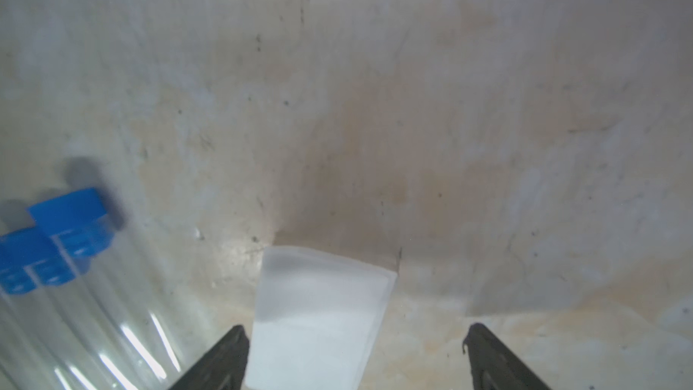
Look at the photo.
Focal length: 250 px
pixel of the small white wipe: (319, 309)
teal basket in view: No
